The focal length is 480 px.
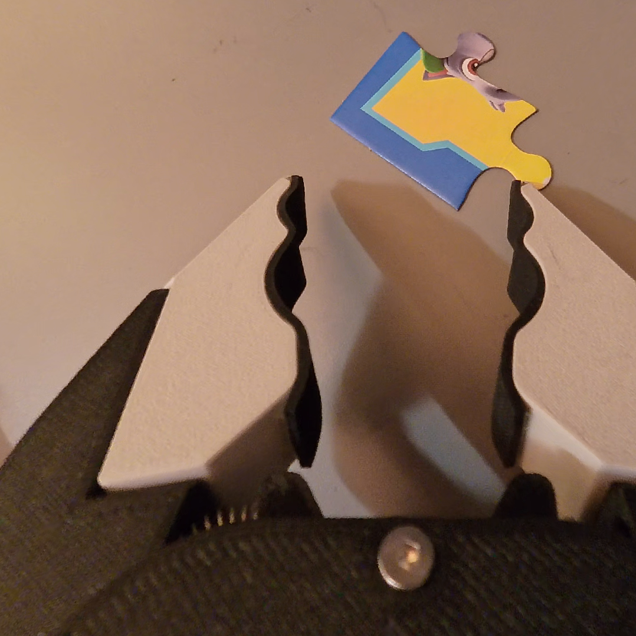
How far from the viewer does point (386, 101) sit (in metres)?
0.16

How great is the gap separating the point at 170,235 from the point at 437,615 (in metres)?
0.15

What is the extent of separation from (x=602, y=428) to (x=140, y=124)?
0.610 feet

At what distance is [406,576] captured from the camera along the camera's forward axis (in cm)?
5.8

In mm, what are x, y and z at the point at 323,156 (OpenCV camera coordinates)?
(2, -57, 162)

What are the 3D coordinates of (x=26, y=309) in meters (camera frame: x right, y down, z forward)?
(-0.099, -0.007, 0.194)

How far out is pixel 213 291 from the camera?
98 mm

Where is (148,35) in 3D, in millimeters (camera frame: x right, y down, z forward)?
(-67, -114, 190)

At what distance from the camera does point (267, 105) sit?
0.561ft

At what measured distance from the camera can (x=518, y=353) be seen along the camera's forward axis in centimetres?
7.6

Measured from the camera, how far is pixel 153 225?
0.595ft

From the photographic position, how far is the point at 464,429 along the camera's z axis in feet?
0.46

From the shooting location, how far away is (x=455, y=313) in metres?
0.14

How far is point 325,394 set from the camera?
156mm

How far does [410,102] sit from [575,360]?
0.377 feet
